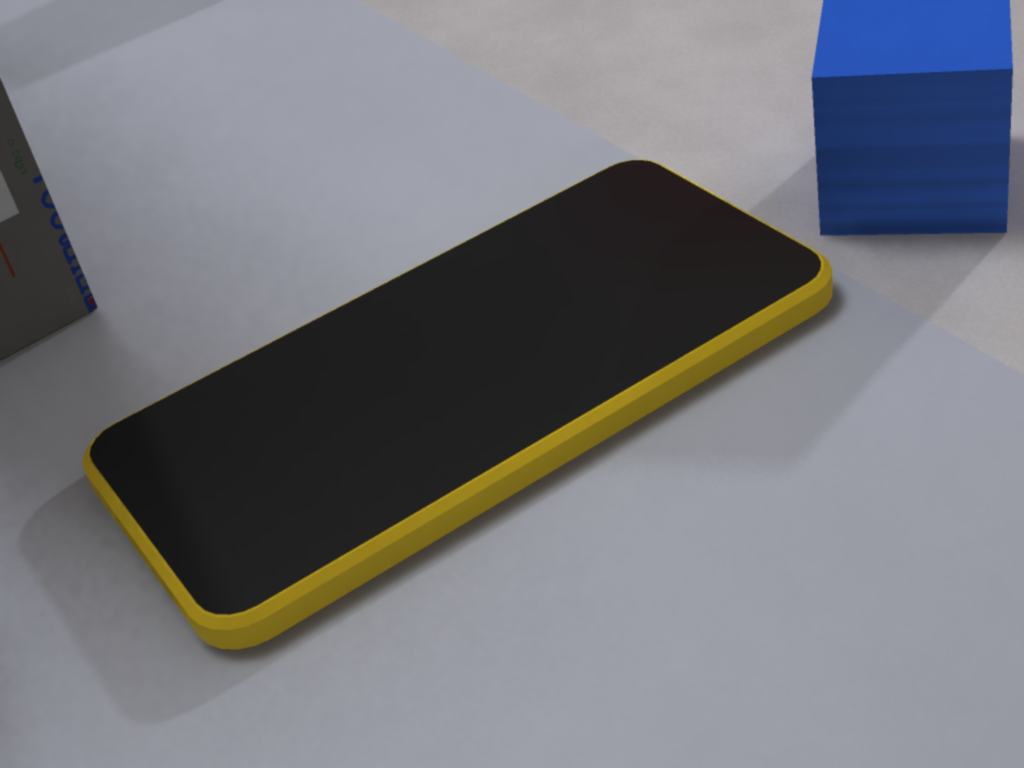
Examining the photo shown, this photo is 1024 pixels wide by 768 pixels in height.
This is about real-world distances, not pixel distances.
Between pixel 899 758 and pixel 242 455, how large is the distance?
133 millimetres

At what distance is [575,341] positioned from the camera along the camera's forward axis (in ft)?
0.981

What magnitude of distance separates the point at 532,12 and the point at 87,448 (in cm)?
20.0

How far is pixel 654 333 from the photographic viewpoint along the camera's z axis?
297 mm

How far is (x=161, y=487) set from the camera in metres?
0.286

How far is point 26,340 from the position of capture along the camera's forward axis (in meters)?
0.344

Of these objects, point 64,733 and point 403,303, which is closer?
point 64,733

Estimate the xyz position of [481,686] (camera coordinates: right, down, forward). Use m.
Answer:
(-0.005, 0.049, 0.247)

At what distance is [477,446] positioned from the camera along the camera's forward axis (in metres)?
0.280

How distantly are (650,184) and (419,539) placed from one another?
11.0 cm

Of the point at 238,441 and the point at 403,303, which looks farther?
the point at 403,303

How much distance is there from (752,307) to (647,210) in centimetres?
4.3

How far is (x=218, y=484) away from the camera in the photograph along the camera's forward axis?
11.18 inches

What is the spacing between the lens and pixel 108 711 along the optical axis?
256 millimetres

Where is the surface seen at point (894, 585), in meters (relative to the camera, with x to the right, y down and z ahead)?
(0.062, 0.033, 0.248)

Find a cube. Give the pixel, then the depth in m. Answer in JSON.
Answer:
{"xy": [913, 116], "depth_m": 0.304}

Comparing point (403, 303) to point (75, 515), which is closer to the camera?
point (75, 515)

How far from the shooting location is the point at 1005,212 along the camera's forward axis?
0.314m
